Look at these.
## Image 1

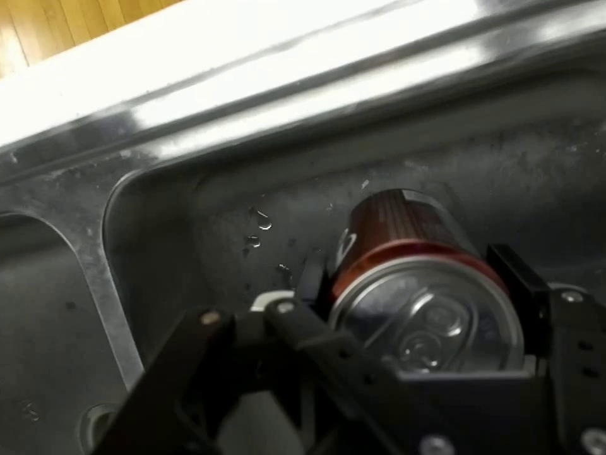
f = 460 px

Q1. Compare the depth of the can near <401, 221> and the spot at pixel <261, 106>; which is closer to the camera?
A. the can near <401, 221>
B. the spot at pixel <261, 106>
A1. A

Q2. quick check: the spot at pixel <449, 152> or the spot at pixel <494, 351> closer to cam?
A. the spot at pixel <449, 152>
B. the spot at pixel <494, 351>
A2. B

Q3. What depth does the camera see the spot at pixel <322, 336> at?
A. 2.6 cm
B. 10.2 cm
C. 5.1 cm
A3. B

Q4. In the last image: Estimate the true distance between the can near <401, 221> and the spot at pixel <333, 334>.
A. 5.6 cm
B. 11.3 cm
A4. A

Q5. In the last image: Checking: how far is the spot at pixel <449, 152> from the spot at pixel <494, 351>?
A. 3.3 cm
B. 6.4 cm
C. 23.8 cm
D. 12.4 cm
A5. C

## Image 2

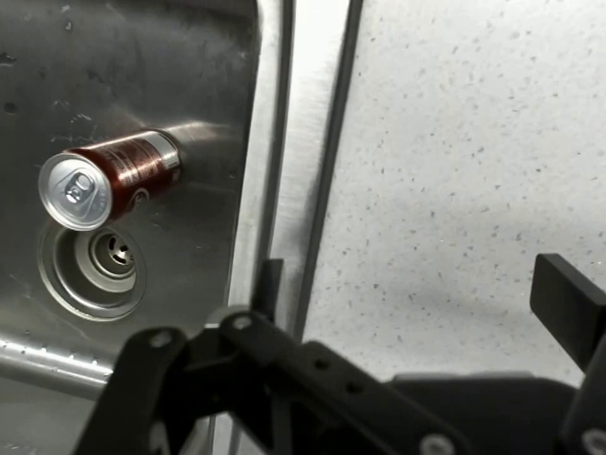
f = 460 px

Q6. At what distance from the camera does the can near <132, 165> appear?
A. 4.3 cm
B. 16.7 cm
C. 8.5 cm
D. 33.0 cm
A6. D

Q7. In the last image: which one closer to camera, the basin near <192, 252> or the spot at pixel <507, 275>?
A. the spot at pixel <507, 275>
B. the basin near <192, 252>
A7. A

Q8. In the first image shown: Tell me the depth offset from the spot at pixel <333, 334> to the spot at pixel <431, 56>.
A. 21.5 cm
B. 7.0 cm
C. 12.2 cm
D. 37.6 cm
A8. C

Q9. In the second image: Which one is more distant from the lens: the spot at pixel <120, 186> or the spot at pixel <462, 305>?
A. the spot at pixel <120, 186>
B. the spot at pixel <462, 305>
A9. A

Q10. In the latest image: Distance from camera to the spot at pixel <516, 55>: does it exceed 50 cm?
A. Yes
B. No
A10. B

